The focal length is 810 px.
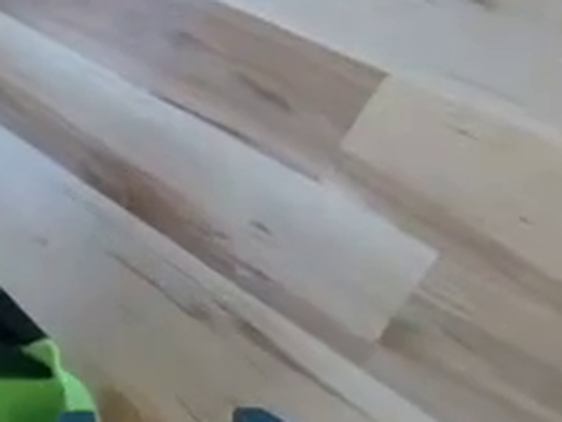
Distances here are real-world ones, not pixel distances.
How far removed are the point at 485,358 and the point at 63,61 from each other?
0.214m

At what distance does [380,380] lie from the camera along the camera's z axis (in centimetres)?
26.4

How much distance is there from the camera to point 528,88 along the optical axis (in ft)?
0.917

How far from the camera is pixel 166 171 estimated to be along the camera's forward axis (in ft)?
1.039

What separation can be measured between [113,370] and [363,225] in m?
0.104

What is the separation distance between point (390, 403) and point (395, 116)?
96mm

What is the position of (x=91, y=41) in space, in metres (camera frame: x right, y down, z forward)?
(-0.082, -0.074, 0.351)

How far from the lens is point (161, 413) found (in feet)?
0.934

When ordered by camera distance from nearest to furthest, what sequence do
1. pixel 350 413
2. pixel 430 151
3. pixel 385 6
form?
pixel 350 413, pixel 430 151, pixel 385 6

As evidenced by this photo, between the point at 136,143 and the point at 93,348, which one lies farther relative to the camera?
the point at 136,143

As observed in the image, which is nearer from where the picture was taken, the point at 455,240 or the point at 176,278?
the point at 455,240

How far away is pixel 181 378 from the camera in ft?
0.939

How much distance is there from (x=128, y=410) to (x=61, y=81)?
0.492ft

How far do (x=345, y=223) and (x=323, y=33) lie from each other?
2.89 inches

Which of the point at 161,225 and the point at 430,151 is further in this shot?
the point at 161,225

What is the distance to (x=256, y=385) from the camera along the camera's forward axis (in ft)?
0.907

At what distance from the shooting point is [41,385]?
0.281 metres

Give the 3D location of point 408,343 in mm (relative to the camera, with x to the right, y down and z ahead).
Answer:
(38, 42, 265)

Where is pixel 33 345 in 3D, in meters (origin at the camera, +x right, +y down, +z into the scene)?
(-0.087, 0.047, 0.276)

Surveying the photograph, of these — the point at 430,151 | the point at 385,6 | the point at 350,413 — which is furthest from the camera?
the point at 385,6

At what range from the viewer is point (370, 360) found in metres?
0.267

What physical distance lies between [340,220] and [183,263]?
59 millimetres

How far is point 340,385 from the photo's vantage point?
0.268 m
